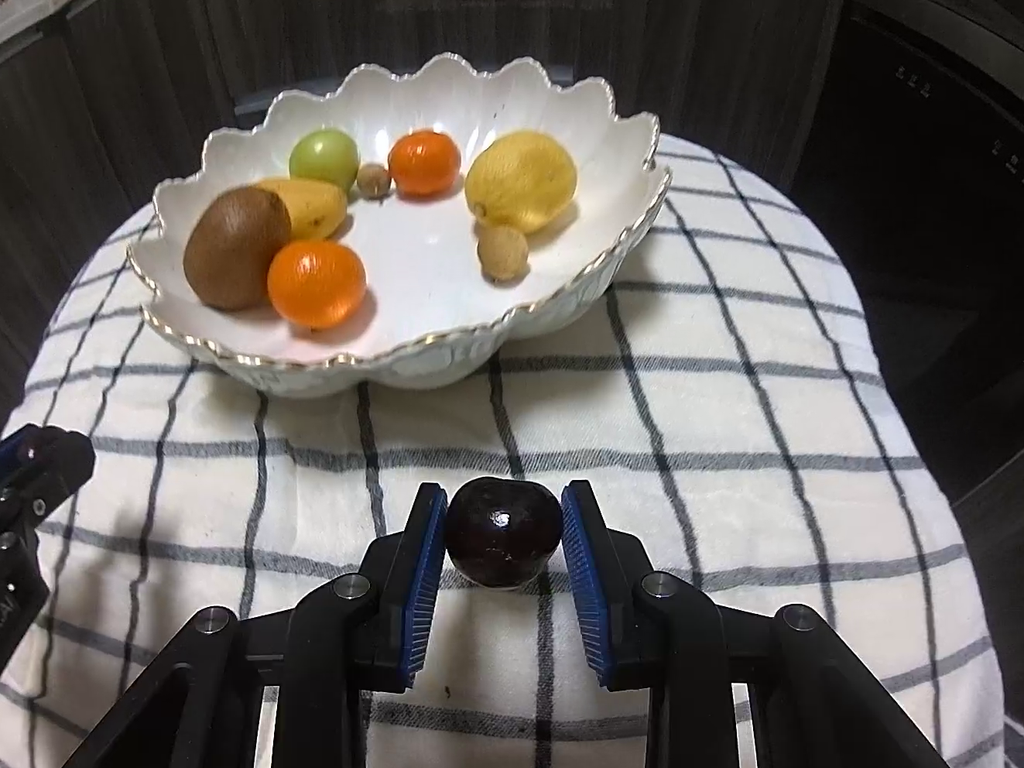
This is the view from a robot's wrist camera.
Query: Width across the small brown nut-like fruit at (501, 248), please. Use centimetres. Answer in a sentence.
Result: For the small brown nut-like fruit at (501, 248), the width is 2.4cm.
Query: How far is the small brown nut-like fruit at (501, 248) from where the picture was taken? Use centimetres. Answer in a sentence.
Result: Relative to the camera, the small brown nut-like fruit at (501, 248) sits at a depth of 22.5cm.
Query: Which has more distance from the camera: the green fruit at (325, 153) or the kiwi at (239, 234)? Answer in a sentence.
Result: Comparing the kiwi at (239, 234) with the green fruit at (325, 153), the object at greater depth is the green fruit.
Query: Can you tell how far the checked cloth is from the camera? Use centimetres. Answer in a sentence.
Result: The distance from the camera to the checked cloth is 20.0cm.
